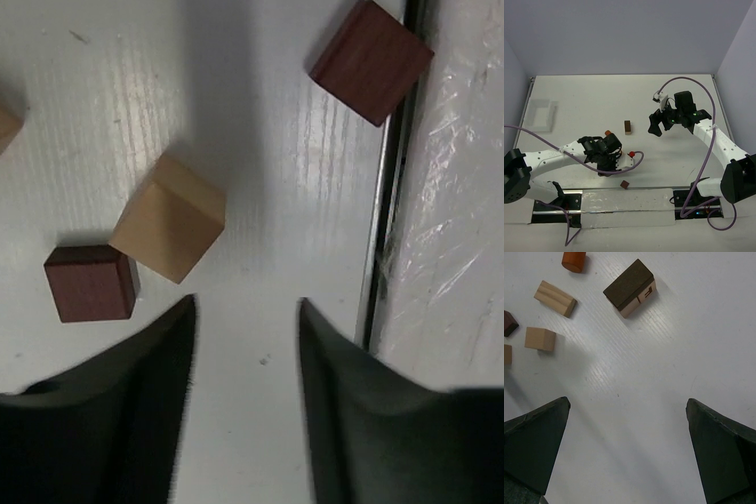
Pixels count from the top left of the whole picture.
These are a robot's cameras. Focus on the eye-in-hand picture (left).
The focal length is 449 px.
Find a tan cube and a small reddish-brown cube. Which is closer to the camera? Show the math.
Tan cube: at (169, 220), depth ≈ 15.2 cm
Small reddish-brown cube: at (89, 282), depth ≈ 18.1 cm
Comparison: 15.2 < 18.1
Closer: tan cube
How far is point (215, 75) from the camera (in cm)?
15.8
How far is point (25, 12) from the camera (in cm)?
14.4
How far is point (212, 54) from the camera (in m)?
0.154
